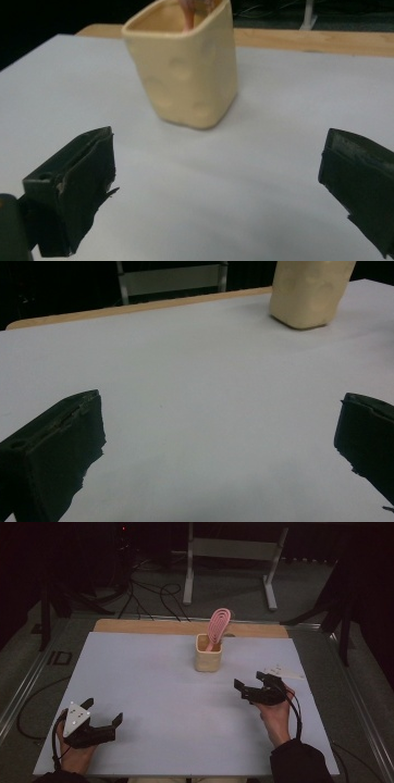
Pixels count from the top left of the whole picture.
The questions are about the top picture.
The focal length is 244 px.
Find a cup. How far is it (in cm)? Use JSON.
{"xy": [188, 65], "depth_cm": 19.8}
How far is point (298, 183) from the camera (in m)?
0.198
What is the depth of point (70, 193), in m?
0.065
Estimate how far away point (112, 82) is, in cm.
36.8
